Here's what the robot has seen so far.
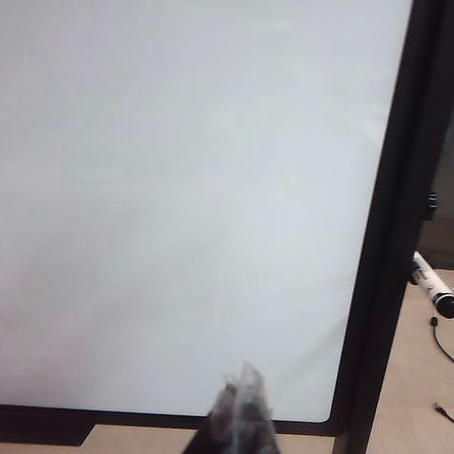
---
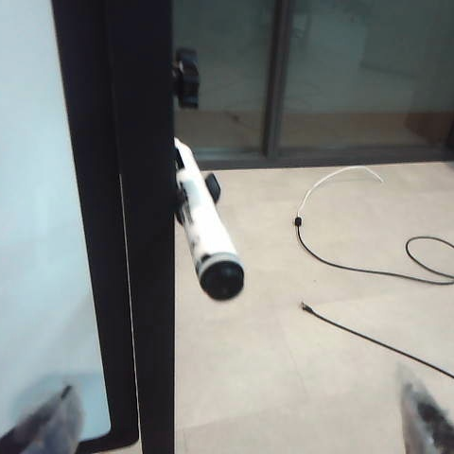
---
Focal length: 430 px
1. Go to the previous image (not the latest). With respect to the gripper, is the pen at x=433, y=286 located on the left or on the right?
Right
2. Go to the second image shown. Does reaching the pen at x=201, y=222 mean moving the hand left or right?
Left
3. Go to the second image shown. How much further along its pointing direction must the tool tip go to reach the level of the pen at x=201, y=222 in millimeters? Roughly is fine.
Approx. 78 millimeters
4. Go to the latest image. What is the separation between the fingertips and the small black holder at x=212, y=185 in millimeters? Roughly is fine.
Approx. 126 millimeters
